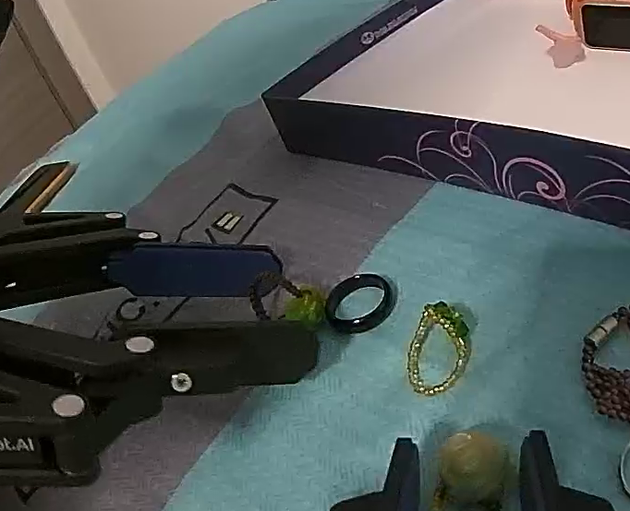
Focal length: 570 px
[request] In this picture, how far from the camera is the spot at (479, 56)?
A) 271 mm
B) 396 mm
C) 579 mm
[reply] A
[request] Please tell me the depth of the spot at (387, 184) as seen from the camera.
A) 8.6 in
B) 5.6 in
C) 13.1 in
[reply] A
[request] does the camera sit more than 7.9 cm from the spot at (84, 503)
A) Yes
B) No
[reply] A
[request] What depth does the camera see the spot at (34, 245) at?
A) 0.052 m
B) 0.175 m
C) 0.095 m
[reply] B
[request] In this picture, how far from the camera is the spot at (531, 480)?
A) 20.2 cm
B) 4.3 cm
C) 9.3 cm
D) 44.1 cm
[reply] C
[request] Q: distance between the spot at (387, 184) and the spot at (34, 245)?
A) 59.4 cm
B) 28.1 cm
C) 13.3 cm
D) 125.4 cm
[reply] C
